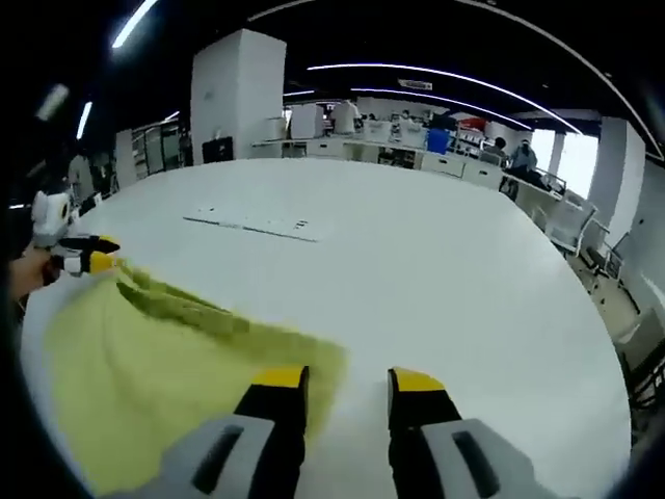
What is the depth value of the spot at (x=255, y=99)? 81.5 inches.
i need the depth for the spot at (x=273, y=314) 6.5 inches.
So how far away from us is the spot at (x=268, y=226) in this picture? 11.4 inches.
please estimate depth for the spot at (x=459, y=110) 155.7 inches.
Work out how far the spot at (x=246, y=402) is from the camera's viewpoint. 2.7 inches.
Please report the distance between the lens and the spot at (x=435, y=198). 16.9 inches.
